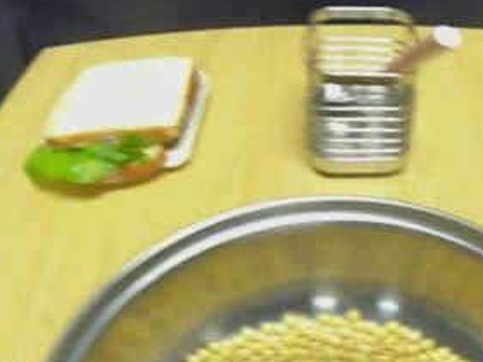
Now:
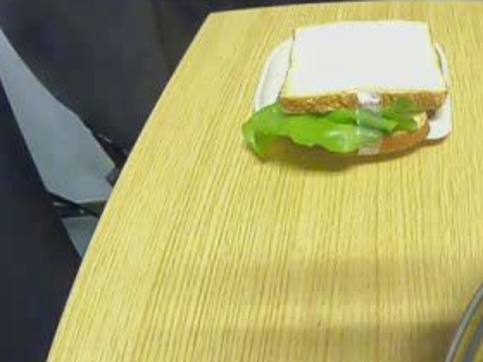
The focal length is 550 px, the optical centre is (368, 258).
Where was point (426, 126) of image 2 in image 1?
[162, 156]
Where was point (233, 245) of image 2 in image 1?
[4, 261]
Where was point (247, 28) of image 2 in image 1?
[64, 64]
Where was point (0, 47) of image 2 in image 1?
out of view
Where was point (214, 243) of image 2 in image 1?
out of view
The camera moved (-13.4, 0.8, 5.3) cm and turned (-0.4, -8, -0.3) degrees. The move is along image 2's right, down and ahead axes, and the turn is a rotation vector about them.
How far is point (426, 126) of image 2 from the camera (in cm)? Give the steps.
Match in image 1: (162, 156)
Lens distortion: too large to triangulate
Depth by eye ≈ 34.1 cm
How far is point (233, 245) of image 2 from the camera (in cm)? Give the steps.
Match in image 1: (4, 261)
Lens distortion: too large to triangulate
Depth by eye ≈ 31.6 cm
